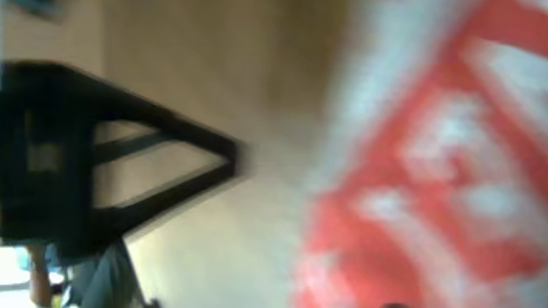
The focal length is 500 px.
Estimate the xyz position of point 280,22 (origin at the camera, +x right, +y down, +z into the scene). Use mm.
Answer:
(3, -65, 247)

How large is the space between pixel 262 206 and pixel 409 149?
0.449 feet

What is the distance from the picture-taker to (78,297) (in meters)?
1.86

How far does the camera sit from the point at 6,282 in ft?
6.57

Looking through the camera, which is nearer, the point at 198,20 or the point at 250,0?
the point at 250,0

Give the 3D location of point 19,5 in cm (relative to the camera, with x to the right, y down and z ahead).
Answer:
(-9.8, -5.7, 18.8)

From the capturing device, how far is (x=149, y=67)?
49.4 cm

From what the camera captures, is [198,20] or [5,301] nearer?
[198,20]

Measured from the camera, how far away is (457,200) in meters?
0.16

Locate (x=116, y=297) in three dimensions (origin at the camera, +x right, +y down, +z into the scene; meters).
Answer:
(-0.483, 0.442, 1.533)

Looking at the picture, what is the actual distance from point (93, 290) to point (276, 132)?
1.66 m

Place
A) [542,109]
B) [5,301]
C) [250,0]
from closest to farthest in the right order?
[542,109] < [250,0] < [5,301]

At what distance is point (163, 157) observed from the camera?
490mm

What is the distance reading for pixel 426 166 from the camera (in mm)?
166

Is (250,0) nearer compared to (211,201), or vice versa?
(250,0)

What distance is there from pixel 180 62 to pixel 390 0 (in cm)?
25.5

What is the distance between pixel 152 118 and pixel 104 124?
18 mm

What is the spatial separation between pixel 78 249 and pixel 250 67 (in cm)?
15.0

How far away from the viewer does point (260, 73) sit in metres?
0.28

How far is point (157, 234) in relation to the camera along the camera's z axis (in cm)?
55.7

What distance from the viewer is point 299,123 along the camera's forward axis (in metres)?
0.24

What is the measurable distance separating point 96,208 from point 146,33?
34.6cm

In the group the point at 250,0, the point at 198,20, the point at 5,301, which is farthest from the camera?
the point at 5,301
